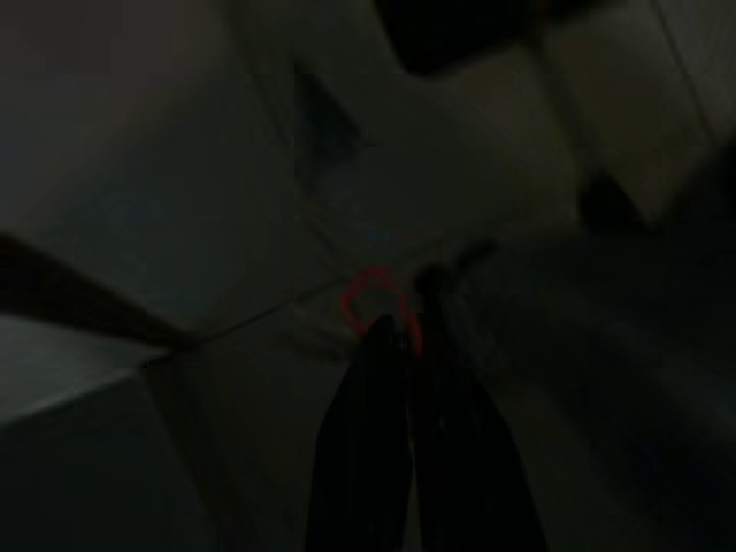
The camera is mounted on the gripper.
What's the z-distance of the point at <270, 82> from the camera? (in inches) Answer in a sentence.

From where the picture was taken, the point at <270, 82> is about 26.1 inches away.

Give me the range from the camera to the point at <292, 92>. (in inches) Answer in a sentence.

The photo places the point at <292, 92> at a depth of 25.9 inches.

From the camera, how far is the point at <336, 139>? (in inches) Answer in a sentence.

The camera sees the point at <336, 139> at a depth of 25.9 inches.

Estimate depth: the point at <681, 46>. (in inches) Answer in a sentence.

In this image, the depth of the point at <681, 46> is roughly 25.6 inches.

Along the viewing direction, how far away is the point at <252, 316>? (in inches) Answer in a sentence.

The scene depth at the point at <252, 316> is 26.3 inches.

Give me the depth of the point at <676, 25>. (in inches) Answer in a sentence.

The point at <676, 25> is at a depth of 25.6 inches.

